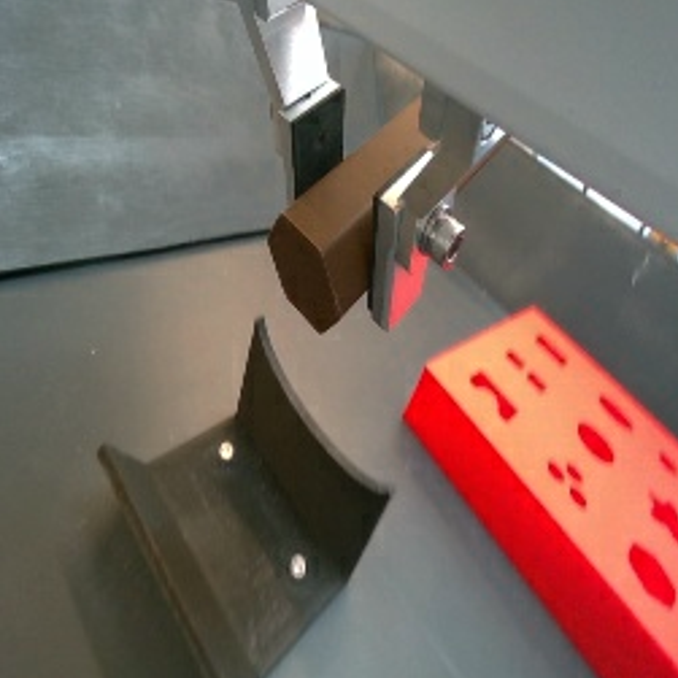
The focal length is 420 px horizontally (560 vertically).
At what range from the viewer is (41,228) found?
0.33m

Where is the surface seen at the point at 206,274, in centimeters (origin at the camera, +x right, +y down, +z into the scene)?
(-12.9, -4.7, 40.9)

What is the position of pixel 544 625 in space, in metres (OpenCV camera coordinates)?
(0.147, 0.154, 0.302)

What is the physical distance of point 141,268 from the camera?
380 millimetres

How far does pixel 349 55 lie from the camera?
24.66 inches

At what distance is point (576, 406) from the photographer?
40.1cm

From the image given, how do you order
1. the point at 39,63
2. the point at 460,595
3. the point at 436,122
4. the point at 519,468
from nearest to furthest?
the point at 436,122 < the point at 460,595 < the point at 519,468 < the point at 39,63

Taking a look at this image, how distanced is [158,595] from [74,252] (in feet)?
0.77

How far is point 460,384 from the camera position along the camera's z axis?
0.35 metres

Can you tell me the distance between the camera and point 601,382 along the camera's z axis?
1.483ft

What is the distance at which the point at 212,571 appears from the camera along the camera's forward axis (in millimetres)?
236

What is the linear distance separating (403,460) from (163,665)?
207 mm

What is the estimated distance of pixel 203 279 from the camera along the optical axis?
0.40 meters

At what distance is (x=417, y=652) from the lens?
25.8cm

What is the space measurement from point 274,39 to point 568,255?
0.53m

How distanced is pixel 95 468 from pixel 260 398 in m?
0.10

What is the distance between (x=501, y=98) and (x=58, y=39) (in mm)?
422

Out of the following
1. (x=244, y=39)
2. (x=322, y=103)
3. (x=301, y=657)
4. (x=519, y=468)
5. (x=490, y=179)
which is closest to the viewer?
(x=322, y=103)

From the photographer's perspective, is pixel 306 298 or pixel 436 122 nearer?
pixel 436 122

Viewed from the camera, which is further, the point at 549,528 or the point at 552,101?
the point at 549,528

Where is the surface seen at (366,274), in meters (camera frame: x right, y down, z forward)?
(0.008, -0.015, 0.132)

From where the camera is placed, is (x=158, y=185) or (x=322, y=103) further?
(x=158, y=185)

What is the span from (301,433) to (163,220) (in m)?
0.24
